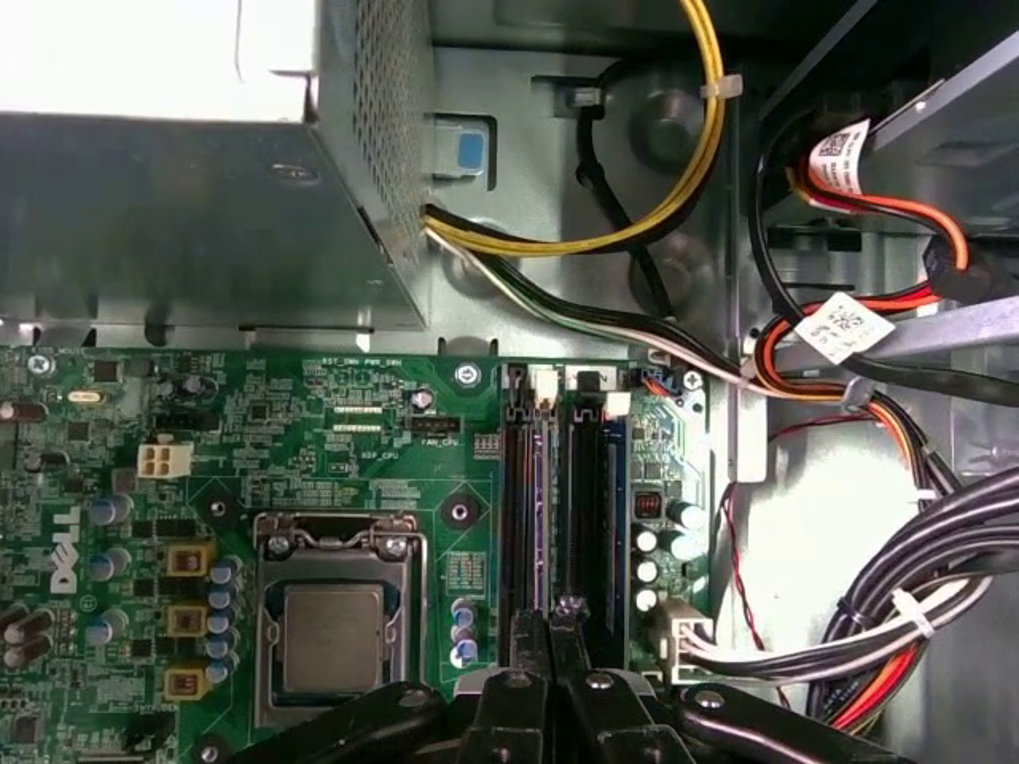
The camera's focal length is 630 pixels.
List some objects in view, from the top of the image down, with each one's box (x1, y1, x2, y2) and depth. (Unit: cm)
1. yellow cable: [425, 0, 724, 258], 15.1 cm
2. orange cable: [809, 169, 970, 271], 13.3 cm
3. black cable bundle: [482, 256, 739, 374], 19.4 cm
4. green motherboard: [0, 349, 710, 764], 18.8 cm
5. white power connector: [137, 442, 194, 479], 18.5 cm
6. black cable bundle: [807, 468, 1019, 719], 15.0 cm
7. white power connector: [654, 597, 713, 686], 18.2 cm

